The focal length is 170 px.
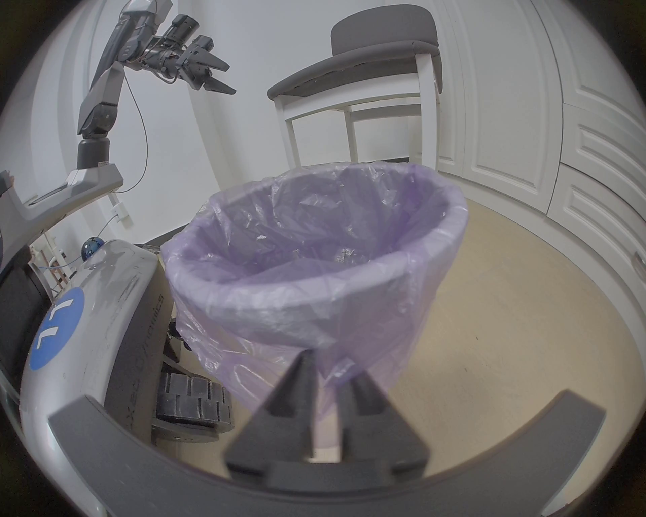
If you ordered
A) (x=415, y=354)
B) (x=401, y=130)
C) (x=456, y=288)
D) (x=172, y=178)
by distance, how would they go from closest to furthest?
1. (x=415, y=354)
2. (x=456, y=288)
3. (x=172, y=178)
4. (x=401, y=130)

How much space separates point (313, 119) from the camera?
0.863 meters

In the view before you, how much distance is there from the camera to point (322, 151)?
0.983 m

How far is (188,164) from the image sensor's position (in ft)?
2.057

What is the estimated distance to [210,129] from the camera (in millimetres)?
676

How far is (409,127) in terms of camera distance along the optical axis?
2.581 feet

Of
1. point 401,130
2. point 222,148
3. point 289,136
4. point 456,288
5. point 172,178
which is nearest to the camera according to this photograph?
point 456,288

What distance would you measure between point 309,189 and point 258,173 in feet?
3.110

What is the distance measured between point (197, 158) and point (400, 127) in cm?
123.5

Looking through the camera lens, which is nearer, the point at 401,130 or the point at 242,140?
the point at 242,140

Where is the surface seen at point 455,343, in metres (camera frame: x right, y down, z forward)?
(0.213, 0.137, 0.222)

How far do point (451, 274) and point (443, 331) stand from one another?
153 millimetres

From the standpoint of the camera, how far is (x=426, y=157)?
0.839 ft

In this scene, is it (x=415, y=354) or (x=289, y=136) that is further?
(x=289, y=136)

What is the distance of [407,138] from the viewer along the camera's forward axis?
3.294 ft

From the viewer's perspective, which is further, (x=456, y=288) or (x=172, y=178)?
(x=172, y=178)

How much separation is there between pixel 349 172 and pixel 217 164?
86.1 cm

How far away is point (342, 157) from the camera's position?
40.37 inches

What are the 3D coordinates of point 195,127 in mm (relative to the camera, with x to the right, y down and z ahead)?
(-553, -572, 538)

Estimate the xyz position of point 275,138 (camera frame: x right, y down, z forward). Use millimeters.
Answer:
(-272, -698, 873)

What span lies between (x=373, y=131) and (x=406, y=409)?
4.287 ft

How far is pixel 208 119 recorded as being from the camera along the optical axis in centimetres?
65.2

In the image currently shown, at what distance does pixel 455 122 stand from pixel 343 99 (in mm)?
640
